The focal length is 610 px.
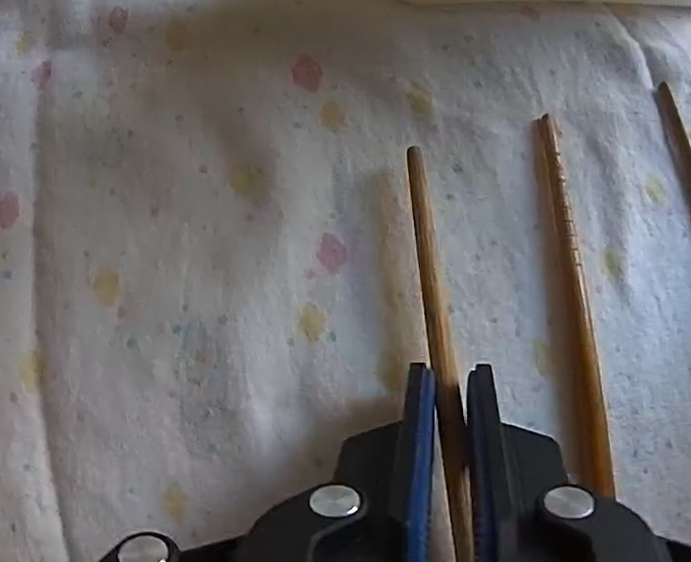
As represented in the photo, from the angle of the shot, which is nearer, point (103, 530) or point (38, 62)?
point (103, 530)

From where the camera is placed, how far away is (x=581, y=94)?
159 millimetres

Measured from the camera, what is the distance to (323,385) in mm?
132

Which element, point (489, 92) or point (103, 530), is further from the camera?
point (489, 92)

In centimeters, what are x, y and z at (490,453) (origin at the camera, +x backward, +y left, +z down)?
(-9.2, -2.2, 2.8)

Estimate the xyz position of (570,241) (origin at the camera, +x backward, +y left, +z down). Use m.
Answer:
(-0.143, -0.055, -0.009)

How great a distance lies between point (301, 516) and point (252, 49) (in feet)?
0.40

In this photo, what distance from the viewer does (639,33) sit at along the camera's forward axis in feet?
0.55

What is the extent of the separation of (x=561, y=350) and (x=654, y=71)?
3.77 inches

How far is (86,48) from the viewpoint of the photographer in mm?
151

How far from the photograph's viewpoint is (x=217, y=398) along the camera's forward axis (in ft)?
0.42

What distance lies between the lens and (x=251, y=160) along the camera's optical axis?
146 mm

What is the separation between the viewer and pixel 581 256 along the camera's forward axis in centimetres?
14.5

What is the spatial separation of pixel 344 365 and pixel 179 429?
0.04 meters

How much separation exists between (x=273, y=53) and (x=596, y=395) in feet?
0.39

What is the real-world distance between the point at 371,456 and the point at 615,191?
10.2 cm

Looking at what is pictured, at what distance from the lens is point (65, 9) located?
0.504 feet

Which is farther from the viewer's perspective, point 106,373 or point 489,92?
point 489,92

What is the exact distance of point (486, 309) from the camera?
0.459ft

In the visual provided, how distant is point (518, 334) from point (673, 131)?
0.270 feet

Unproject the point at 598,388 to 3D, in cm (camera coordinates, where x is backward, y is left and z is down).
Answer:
(-13.4, -5.9, 2.6)
